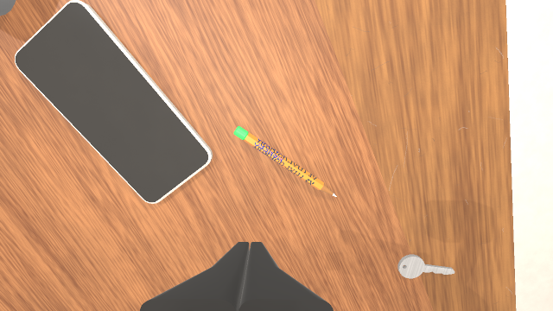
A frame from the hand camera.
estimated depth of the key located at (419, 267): 0.264 metres
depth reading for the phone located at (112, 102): 0.216 metres
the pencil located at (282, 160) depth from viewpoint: 0.230 metres
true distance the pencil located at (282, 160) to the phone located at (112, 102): 0.146 metres
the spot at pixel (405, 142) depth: 0.236 metres
